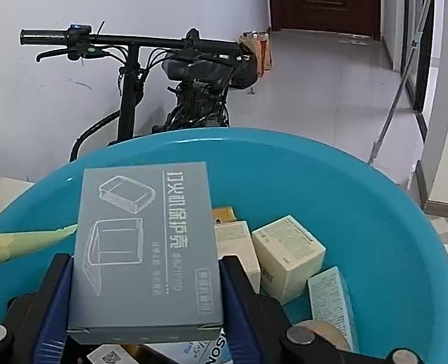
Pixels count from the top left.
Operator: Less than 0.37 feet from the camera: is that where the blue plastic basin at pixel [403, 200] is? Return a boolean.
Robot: False
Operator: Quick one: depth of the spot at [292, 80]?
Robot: 9.0 feet.
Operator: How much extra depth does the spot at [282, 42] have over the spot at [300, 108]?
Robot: 3.9 feet.
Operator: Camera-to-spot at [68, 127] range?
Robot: 3.7 feet.
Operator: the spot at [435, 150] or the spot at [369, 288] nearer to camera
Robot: The spot at [369, 288].
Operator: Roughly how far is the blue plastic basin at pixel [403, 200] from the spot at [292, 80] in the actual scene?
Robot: 8.6 feet.
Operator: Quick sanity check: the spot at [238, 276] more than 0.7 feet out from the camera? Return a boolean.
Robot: False
